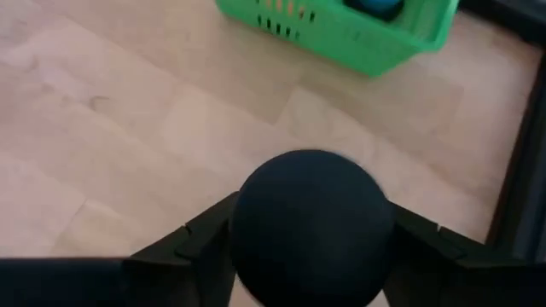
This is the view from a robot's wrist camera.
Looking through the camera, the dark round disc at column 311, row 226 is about 7.0 centimeters away.
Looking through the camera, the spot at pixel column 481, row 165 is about 19.3 centimeters away.
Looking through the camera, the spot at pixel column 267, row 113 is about 19.2 centimeters away.
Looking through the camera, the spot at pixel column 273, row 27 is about 19.4 centimeters away.
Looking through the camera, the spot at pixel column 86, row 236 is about 16.6 centimeters away.
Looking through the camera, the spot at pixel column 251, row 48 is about 20.3 centimeters away.
